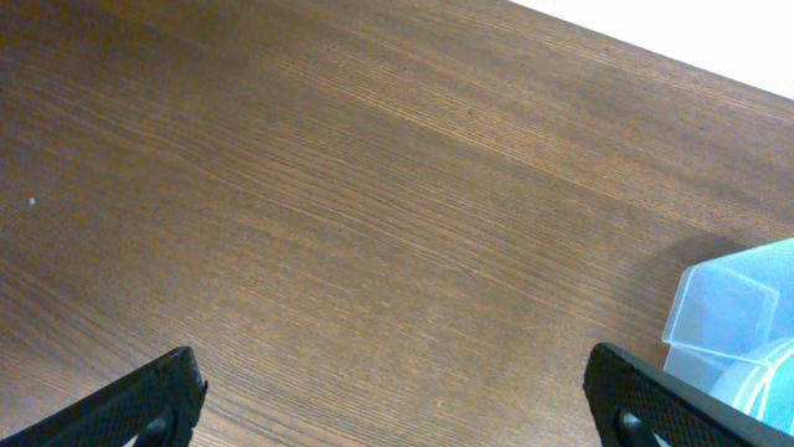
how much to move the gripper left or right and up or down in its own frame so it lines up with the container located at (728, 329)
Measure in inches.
right: 10.0 inches, down: 5.3 inches
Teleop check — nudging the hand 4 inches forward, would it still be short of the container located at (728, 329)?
yes
